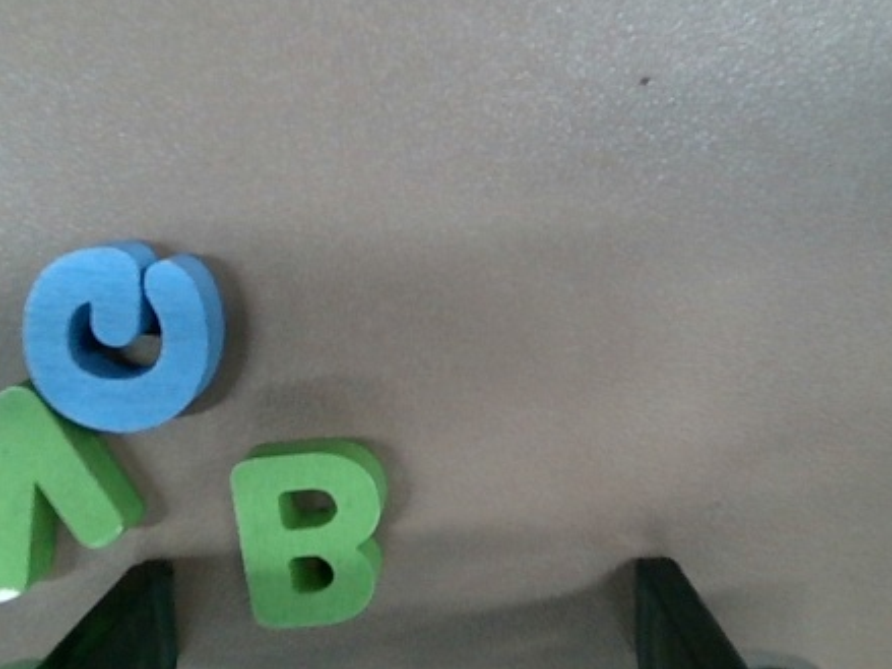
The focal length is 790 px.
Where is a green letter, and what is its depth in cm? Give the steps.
Location: (311, 556)
Edge pixels: (305, 443), (320, 625)
Span in pixels = √((320 - 305)² + (625 - 443)²) = 183 px
True span ≈ 3.2 cm
Depth = focal length · true span / span in pixels = 790 · 3.2 / 183 = 13.8 cm
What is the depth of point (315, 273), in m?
0.136
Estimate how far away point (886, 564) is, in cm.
14.1
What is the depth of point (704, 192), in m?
0.132
